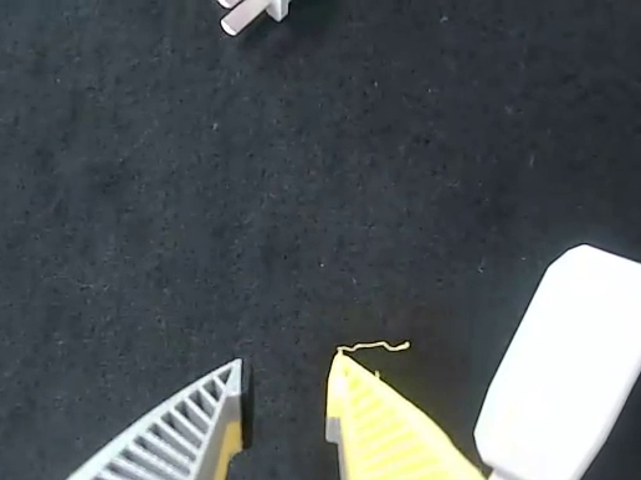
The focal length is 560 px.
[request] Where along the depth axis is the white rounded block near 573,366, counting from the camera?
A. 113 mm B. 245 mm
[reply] A
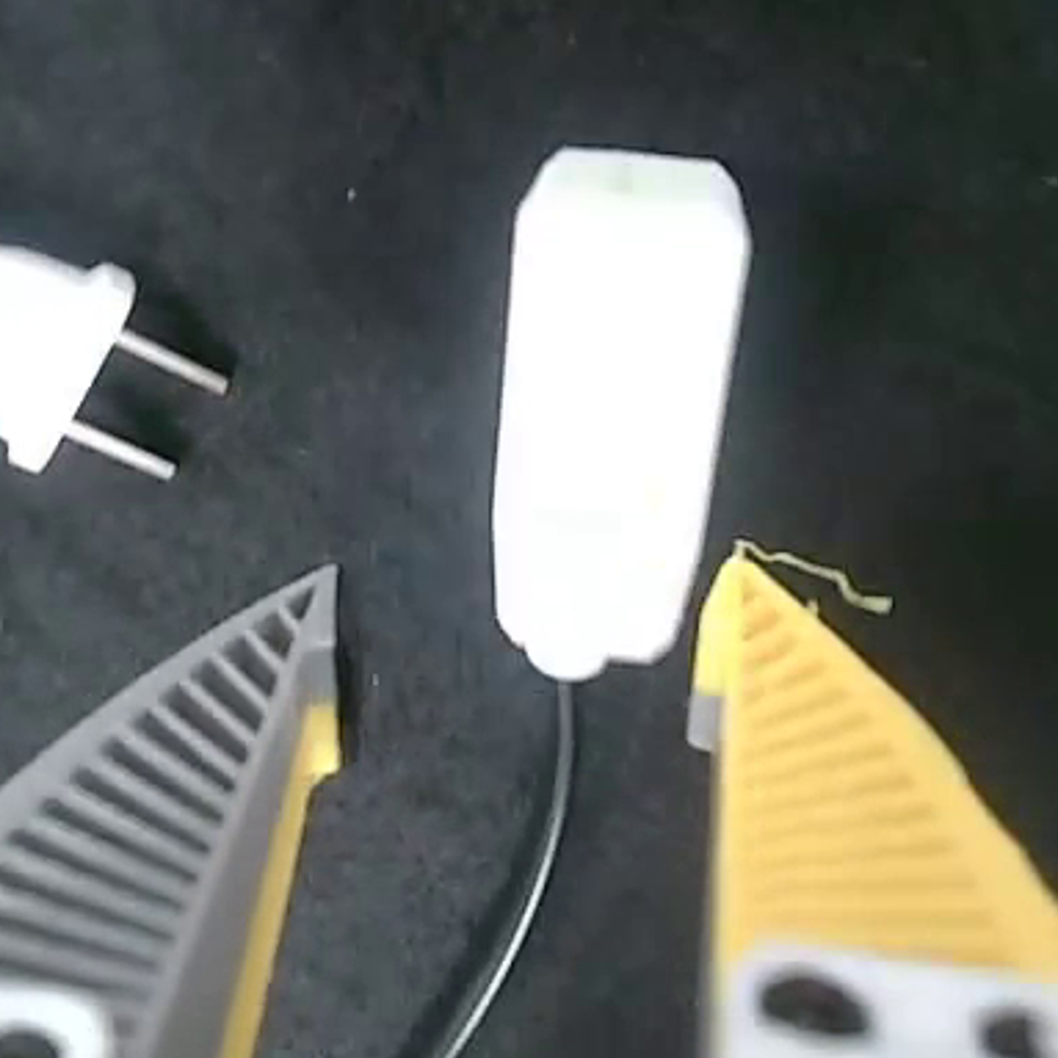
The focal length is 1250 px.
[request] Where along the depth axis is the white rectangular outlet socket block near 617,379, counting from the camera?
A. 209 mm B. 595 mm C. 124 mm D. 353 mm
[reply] C
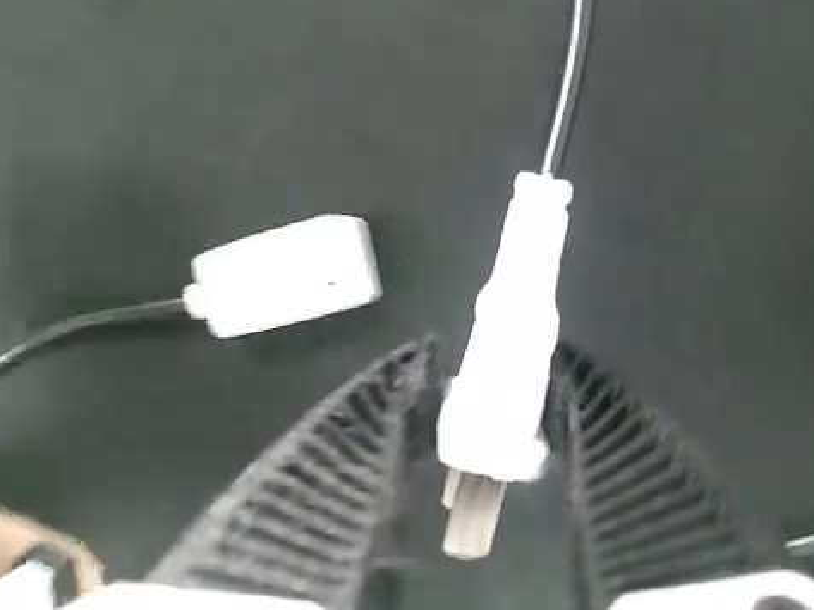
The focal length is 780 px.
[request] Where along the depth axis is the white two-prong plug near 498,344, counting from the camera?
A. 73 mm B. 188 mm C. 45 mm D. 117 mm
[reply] D
